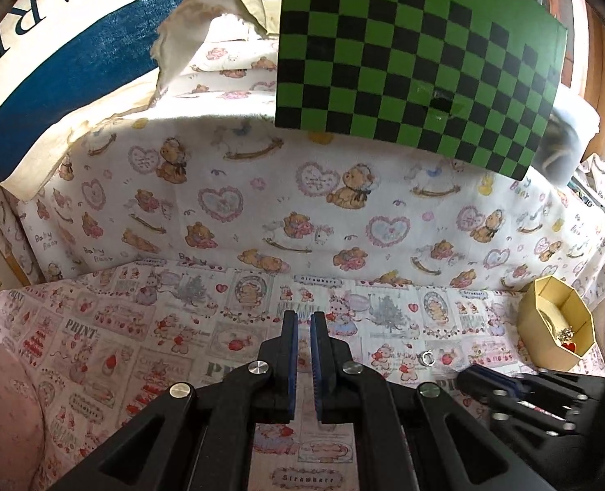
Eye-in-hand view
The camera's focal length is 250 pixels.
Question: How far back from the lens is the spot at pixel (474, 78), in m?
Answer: Approximately 0.088 metres.

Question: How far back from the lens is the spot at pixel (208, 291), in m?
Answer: Approximately 0.208 metres.

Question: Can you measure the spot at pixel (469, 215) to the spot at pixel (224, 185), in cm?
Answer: Approximately 19.4 centimetres.

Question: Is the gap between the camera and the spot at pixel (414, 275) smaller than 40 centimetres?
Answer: Yes.

